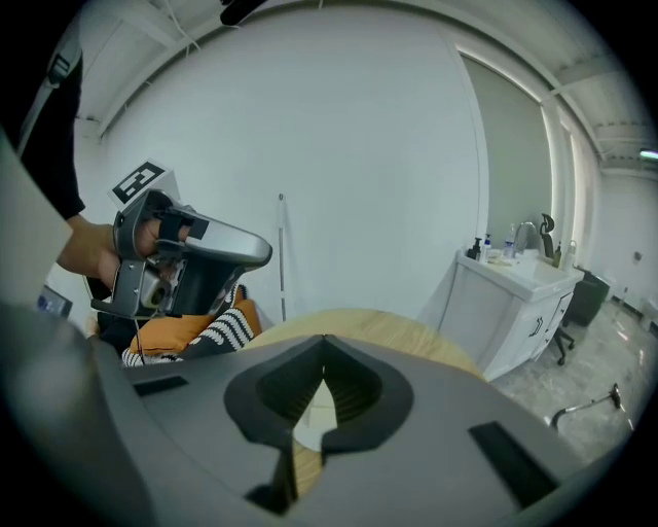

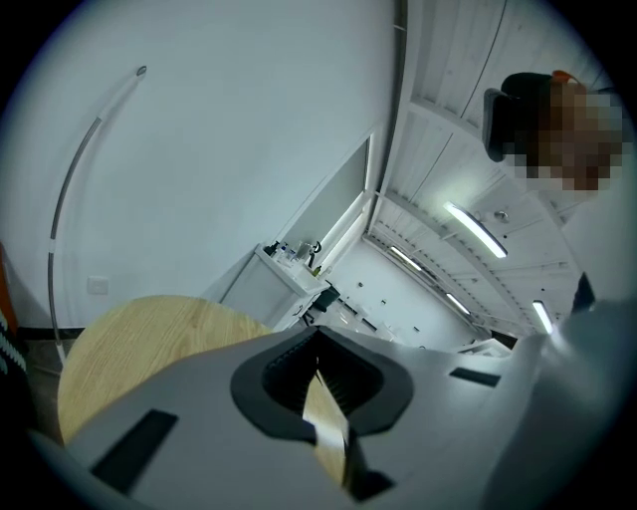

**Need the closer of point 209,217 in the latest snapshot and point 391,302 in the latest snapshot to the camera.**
Point 209,217 in the latest snapshot.

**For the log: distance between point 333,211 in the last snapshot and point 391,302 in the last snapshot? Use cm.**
372.2 cm.

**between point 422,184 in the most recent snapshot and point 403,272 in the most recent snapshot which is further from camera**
Point 403,272 in the most recent snapshot.

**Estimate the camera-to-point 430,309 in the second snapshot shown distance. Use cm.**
412.9 cm.

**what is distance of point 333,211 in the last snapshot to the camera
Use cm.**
212.0 cm.

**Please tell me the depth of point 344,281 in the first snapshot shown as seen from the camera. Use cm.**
81.5 cm.

